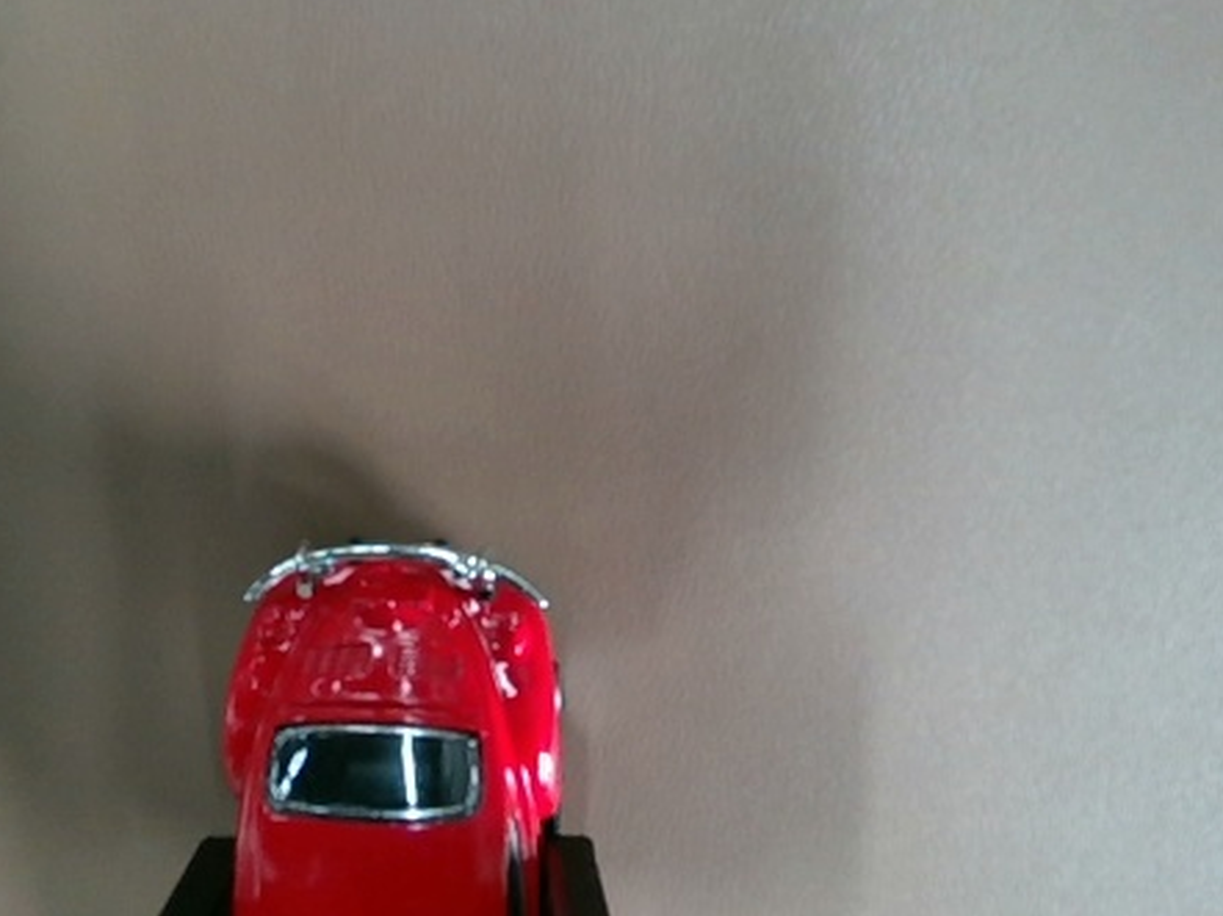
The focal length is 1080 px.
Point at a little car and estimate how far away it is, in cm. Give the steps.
Pixel: (391, 723)
Edge pixels: (239, 842), (540, 842)
Size in pixels = 540 - 239 = 301 px
Actual size ~ 3.7 cm
Distance from the camera = focal length * actual size / size in pixels = 1080 * 3.7 / 301 = 13.3 cm
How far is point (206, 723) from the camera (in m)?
0.169
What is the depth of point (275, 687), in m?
0.130
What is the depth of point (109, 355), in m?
0.156
